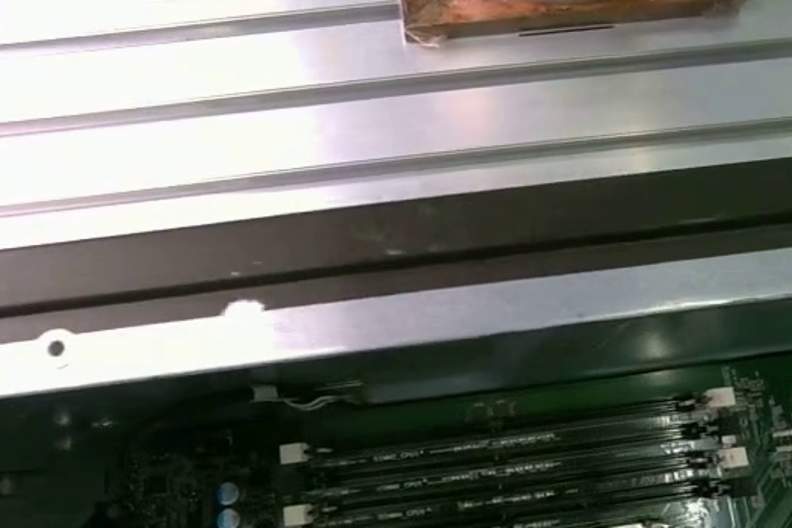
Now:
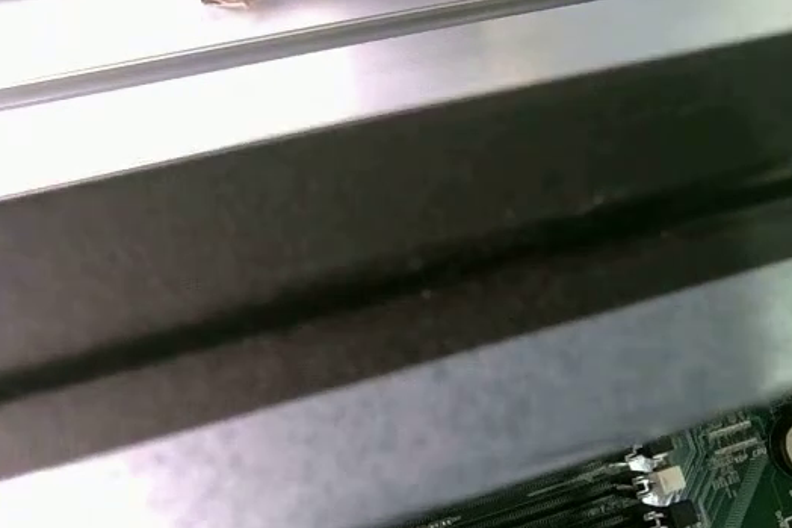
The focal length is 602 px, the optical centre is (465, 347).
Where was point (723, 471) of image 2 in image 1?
[781, 464]
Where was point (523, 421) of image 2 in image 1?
[687, 291]
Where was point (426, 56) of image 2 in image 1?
[576, 98]
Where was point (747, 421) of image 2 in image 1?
out of view
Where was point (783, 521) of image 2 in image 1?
out of view
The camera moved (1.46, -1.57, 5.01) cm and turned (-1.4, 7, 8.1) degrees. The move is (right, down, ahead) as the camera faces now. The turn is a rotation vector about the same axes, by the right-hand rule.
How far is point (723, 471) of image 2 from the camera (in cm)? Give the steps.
Match in image 1: (781, 464)
Lens distortion: small
Corrected for the turn = (781, 464) rotated by (1.4, -7, -8.1) degrees = (703, 405)
Shift in y = 405 - 471 = -66 px
Pixels from centre = 405 - 347 = 58 px
Depth = (focal length * move down - pixels from centre * move ahead) / shift = (602 * (-1.57) - 58 * 5.01) / (-66) = (-945.14 - 290.58) / (-66) = -1235.72 / (-66) = 18.7 cm
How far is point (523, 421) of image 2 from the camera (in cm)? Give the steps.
Match in image 1: (687, 291)
Lens distortion: small
Corrected for the turn = (687, 291) rotated by (1.4, -7, -8.1) degrees = (597, 254)
Shift in y = 254 - 421 = -167 px
Pixels from centre = 254 - 347 = -93 px
Depth = (focal length * move down - pixels from centre * move ahead) / shift = (602 * (-1.57) - (-93) * 5.01) / (-167) = (-945.14 - (-465.93)) / (-167) = -479.21 / (-167) = 2.9 cm
